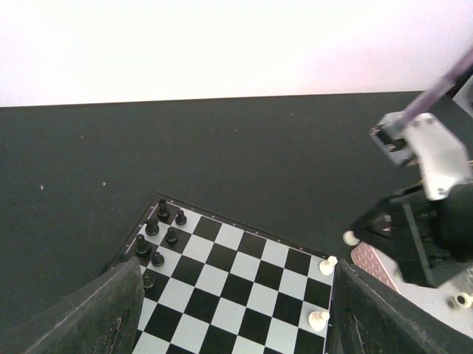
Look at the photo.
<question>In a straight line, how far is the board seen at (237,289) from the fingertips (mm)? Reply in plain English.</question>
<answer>The straight-line distance between the gripper tips and the board seen at (237,289) is 270 mm.</answer>
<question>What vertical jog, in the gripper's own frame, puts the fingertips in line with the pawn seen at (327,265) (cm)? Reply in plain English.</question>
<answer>For the arm to point straight at the pawn seen at (327,265), its up/down shift in the gripper's frame is 19.0 cm down.</answer>
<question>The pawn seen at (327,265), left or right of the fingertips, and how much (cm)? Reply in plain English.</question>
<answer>The side-to-side move that centers the gripper on the pawn seen at (327,265) is 11.2 cm right.</answer>
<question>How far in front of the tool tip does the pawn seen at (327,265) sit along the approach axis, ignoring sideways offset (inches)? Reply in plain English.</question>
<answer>Counting only the direction the gripper points, the pawn seen at (327,265) is ahead of the jaw tips by 8.5 in.</answer>
